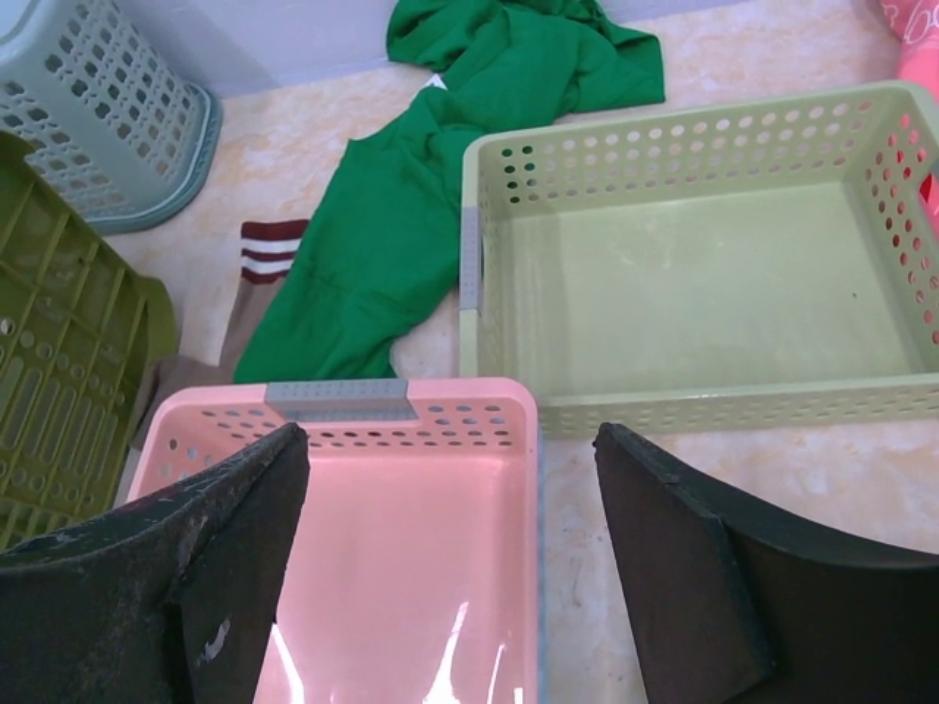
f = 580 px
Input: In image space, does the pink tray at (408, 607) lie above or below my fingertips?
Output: Below
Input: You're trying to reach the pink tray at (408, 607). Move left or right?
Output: Left
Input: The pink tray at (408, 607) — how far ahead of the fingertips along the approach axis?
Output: Approx. 0.020 metres
